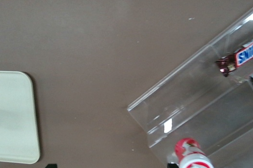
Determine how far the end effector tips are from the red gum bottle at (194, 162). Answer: Close to 19.9 centimetres.
